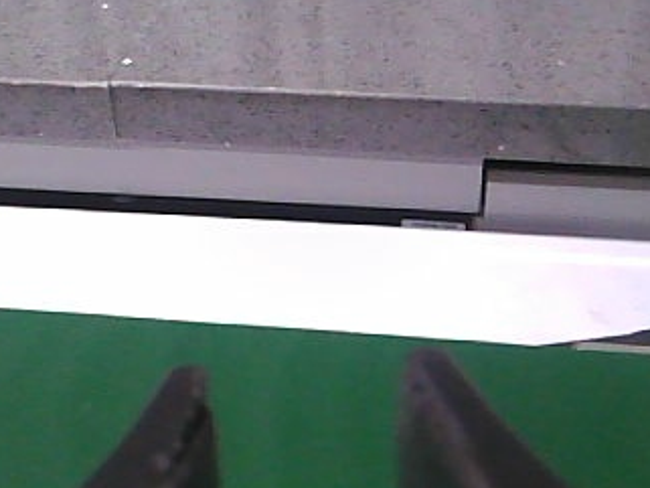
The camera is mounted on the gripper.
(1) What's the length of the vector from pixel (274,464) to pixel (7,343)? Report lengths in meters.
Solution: Roughly 0.137 meters.
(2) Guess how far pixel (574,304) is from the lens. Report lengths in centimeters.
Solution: Estimated at 55.6 centimeters.
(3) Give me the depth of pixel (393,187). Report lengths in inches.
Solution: Pixel (393,187) sits about 24.0 inches away.
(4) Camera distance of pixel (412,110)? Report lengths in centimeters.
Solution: Approximately 56.2 centimeters.
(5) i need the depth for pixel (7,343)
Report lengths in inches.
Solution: I'd estimate 17.2 inches.
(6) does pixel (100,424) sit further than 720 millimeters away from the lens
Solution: nope
